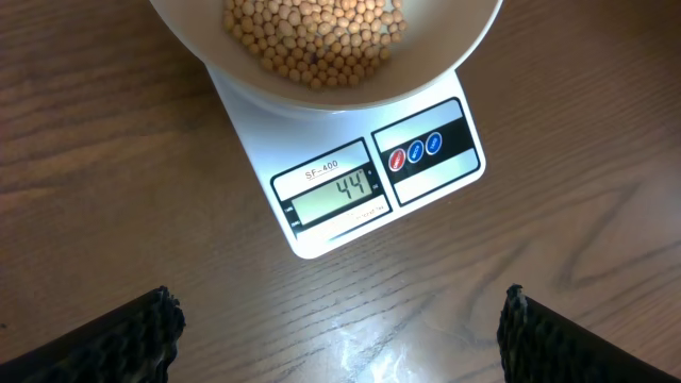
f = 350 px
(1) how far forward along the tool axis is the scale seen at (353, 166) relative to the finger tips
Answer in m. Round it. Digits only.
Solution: 0.14
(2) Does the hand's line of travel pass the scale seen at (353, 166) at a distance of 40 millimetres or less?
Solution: yes
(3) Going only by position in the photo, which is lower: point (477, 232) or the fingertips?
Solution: the fingertips
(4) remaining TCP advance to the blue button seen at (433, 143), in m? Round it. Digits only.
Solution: 0.16
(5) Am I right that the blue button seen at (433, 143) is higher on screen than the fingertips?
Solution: yes
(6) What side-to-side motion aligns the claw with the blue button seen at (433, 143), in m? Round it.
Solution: right 0.06
